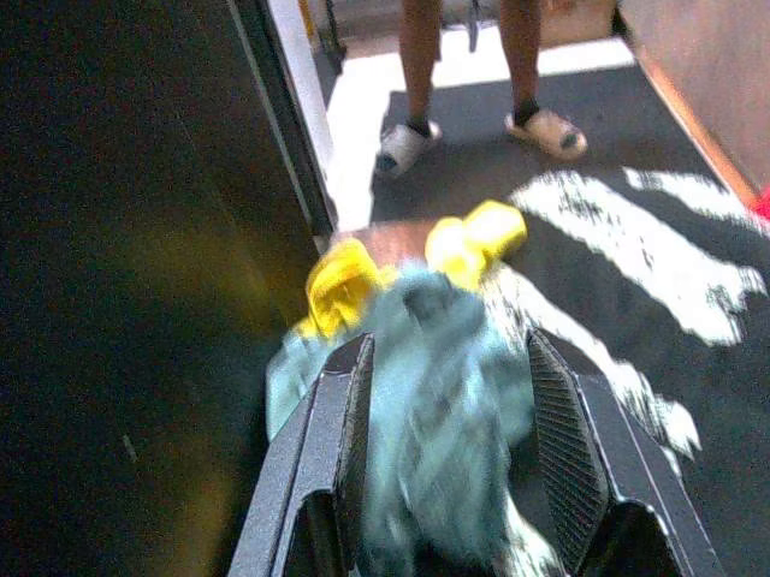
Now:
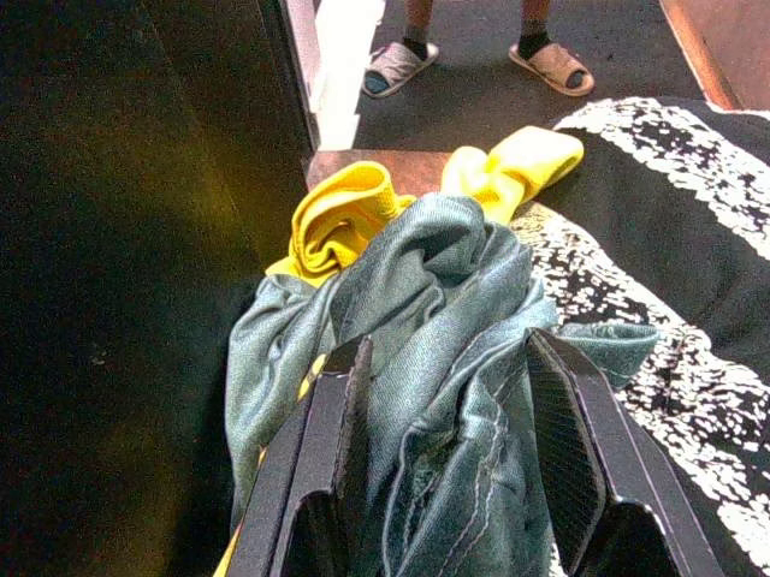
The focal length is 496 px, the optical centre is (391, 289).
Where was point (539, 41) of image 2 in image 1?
[532, 109]
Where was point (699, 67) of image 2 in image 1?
[685, 117]
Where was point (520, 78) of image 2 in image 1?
[517, 145]
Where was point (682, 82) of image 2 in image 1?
[671, 133]
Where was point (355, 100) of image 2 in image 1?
[369, 179]
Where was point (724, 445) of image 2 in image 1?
hidden
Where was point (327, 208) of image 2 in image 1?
[336, 288]
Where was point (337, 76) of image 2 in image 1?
[350, 159]
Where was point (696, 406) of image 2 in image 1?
hidden
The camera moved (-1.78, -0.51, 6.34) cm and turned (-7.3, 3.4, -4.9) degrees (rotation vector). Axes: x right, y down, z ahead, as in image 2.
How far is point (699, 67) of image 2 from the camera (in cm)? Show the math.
In image 1: (685, 117)
Lens distortion: small
Without the rotation = (685, 117) rotated by (7.3, -3.4, 4.9) degrees = (676, 76)
Disparity in x = 676 - 699 = -23 px
Pixels from centre = 676 - 391 = 285 px
Depth = (focal length * move right - pixels from centre * move ahead) / disparity = (496 * (-1.78) - 285 * 6.34) / (-23) = (-882.88 - 1806.9) / (-23) = -2689.78 / (-23) = 116.9 cm
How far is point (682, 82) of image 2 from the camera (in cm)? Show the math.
In image 1: (671, 133)
Lens distortion: small
Without the rotation = (671, 133) rotated by (7.3, -3.4, 4.9) degrees = (660, 91)
Disparity in x = 660 - 682 = -22 px
Pixels from centre = 660 - 391 = 269 px
Depth = (focal length * move right - pixels from centre * move ahead) / disparity = (496 * (-1.78) - 269 * 6.34) / (-22) = (-882.88 - 1705.46) / (-22) = -2588.34 / (-22) = 117.7 cm
